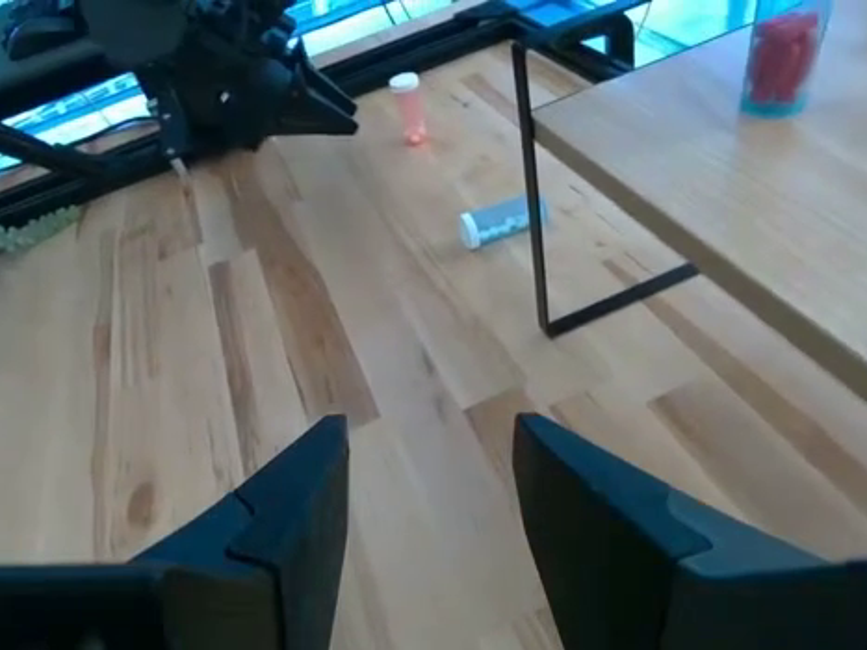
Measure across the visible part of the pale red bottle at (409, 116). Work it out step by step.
True size: about 6.7 cm
Edge pixels: (403, 73), (413, 144)
Size in pixels = sqrt((413 - 403)^2 + (144 - 73)^2) = 72 px
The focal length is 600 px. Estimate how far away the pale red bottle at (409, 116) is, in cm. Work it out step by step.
Depth = focal length * true size / size in pixels = 600 * 6.7 / 72 = 55.8 cm
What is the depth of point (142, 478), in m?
0.374
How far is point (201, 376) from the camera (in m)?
0.428
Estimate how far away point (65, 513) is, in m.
0.368
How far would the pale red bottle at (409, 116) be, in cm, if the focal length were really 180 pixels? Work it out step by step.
Depth = focal length * true size / size in pixels = 180 * 6.7 / 72 = 16.8 cm
